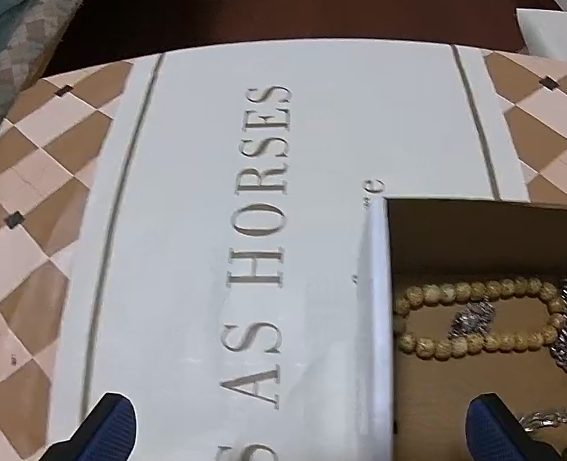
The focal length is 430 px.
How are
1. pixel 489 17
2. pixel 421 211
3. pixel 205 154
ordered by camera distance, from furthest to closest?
pixel 489 17 > pixel 205 154 > pixel 421 211

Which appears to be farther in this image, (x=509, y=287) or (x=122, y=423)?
(x=509, y=287)

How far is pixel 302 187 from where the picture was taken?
241 mm

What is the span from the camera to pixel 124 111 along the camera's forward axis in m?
0.284

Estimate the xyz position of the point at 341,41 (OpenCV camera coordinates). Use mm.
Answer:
(43, -145, 301)

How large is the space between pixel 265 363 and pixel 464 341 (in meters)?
0.097

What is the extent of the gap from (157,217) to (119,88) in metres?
0.129

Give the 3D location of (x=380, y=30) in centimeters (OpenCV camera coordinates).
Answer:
(24.4, -52.3, 99.4)

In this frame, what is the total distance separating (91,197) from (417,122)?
21.3 cm

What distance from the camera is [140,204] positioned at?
245 mm

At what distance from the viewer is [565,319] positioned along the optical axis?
18.4 cm

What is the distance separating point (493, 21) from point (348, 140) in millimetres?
1107

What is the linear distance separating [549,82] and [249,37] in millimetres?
867

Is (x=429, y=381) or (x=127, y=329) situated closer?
(x=429, y=381)

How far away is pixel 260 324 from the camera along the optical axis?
0.676 ft

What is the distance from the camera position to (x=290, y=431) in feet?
0.594

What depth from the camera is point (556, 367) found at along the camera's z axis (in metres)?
0.179

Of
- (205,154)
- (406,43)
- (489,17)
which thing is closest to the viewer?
(205,154)

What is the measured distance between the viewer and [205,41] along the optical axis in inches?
39.75

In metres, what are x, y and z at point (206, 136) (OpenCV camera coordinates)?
(-0.049, -0.061, 0.265)

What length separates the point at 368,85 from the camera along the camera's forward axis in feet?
0.907

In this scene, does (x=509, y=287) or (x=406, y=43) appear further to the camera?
(x=406, y=43)

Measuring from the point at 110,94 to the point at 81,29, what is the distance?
109.0 cm
